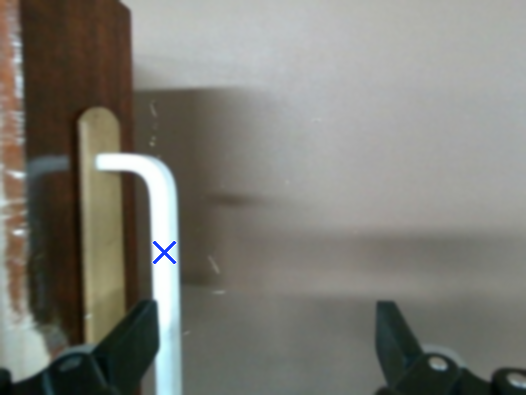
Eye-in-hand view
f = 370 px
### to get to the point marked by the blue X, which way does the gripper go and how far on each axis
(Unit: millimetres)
Left by 45 mm, up by 26 mm, back by 1 mm

